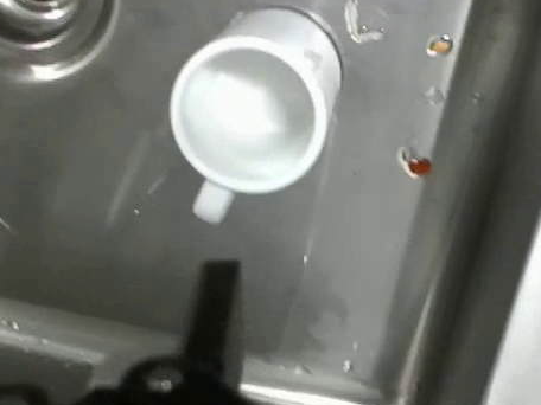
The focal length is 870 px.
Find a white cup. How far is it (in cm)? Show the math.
Pixel: (259, 83)
Opposite edges: (216, 37), (292, 182)
Size in pixels = √((292 - 216)² + (182 - 37)²) = 164 px
Actual size ≈ 8.7 cm
Depth = focal length · actual size / size in pixels = 870 · 8.7 / 164 = 46.2 cm
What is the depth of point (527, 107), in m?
0.496
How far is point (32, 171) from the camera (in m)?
0.598
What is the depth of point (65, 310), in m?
0.636
